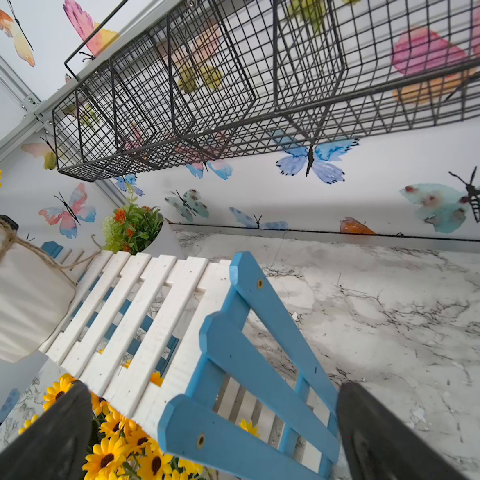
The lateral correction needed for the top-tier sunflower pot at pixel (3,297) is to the left.
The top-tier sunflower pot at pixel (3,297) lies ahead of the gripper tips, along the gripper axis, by 12 centimeters.
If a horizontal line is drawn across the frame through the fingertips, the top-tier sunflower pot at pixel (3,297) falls above it.
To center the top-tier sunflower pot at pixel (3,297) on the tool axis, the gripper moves 17 centimeters to the left and 5 centimeters down.
